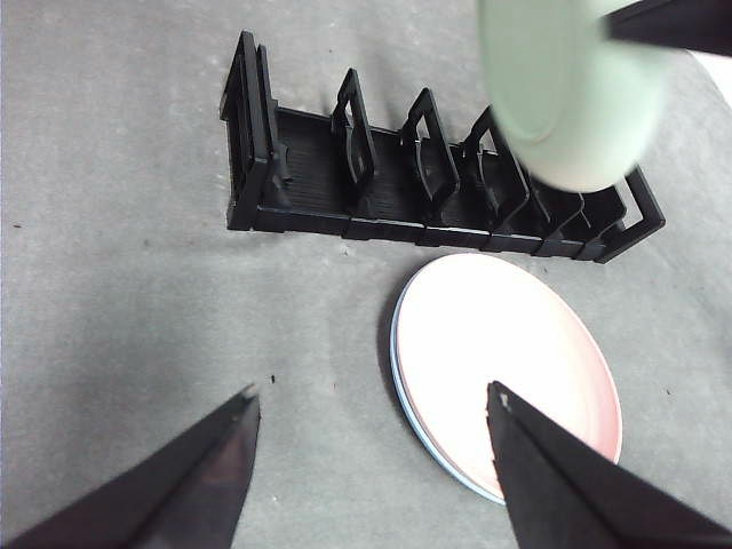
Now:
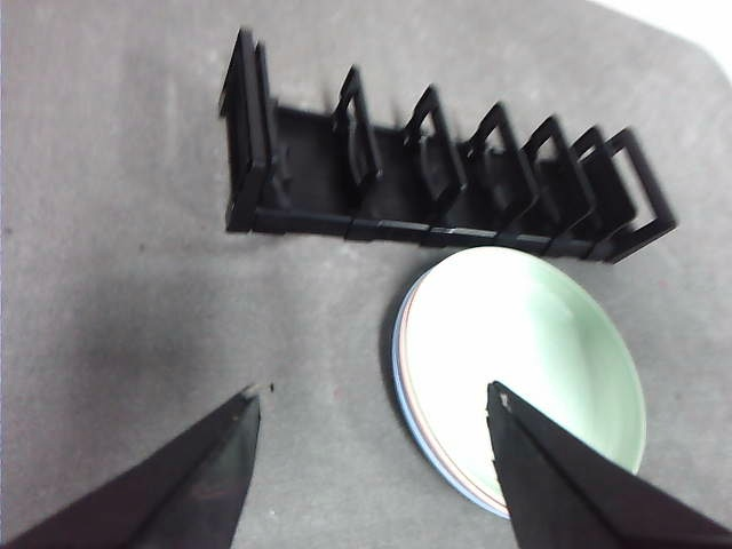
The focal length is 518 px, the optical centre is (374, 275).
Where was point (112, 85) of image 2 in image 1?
[117, 87]
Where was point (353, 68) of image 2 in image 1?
[351, 70]
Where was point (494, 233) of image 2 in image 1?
[487, 233]
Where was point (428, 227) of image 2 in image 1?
[423, 226]
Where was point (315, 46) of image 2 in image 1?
[312, 51]
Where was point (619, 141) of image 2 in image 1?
hidden
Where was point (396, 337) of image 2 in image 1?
[393, 333]
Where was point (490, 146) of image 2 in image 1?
[482, 149]
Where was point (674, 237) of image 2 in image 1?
[663, 237]
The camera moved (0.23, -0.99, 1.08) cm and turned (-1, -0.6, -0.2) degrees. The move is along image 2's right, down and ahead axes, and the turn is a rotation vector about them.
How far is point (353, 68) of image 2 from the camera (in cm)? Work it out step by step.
In image 1: (351, 70)
Lens distortion: small
Without the rotation = (351, 70) rotated by (1, 0.6, 0.2) degrees = (357, 59)
Disparity in y = 59 - 68 = -9 px, too small to triangulate
Estimated depth ~ 38.9 cm
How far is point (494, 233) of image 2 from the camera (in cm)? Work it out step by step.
In image 1: (487, 233)
Lens distortion: small
Without the rotation = (487, 233) rotated by (1, 0.6, 0.2) degrees = (493, 224)
Disparity in y = 224 - 233 = -9 px, too small to triangulate
Estimated depth ~ 45.3 cm
